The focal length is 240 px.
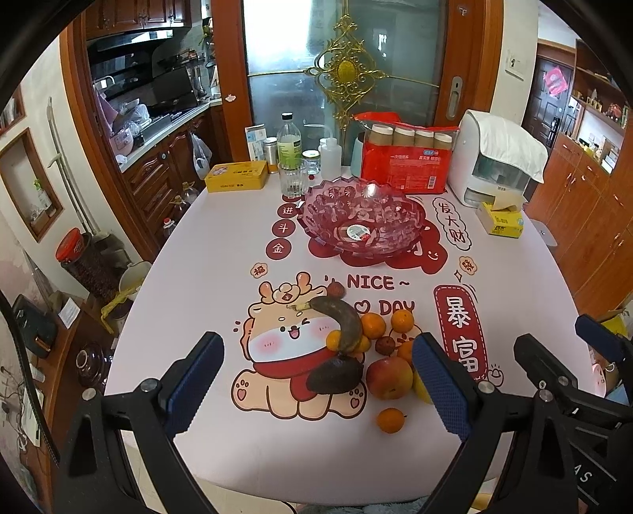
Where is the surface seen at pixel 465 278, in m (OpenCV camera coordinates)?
(0.337, 0.023, 0.469)

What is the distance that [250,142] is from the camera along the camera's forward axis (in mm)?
699

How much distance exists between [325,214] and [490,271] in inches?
16.83

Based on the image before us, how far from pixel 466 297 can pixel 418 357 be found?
16.90 inches

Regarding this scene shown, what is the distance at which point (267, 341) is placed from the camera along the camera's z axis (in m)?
0.392

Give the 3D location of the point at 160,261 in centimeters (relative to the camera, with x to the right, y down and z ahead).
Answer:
(-37.8, -1.6, 50.8)

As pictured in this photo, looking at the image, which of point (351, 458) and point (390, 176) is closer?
point (351, 458)

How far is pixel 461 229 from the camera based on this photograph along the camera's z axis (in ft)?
1.880

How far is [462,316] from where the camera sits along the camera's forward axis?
410 mm

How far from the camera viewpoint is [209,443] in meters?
0.276

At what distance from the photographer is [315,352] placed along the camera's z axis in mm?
380

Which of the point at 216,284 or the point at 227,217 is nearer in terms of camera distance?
the point at 216,284

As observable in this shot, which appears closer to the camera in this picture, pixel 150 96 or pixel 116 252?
pixel 116 252

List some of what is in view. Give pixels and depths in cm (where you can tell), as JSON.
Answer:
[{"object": "empty pink glass bowl", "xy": [361, 225]}, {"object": "red apple", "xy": [389, 376], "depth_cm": 29.6}, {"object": "yellow tin", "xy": [236, 176], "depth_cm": 65.2}, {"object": "white dispenser", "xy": [494, 162], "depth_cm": 50.5}, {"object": "dark overripe banana", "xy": [343, 324], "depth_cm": 36.7}, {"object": "dark avocado", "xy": [334, 375], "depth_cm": 31.4}]

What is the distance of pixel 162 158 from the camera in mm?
1278

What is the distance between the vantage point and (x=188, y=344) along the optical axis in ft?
1.249

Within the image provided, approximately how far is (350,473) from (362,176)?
664 mm
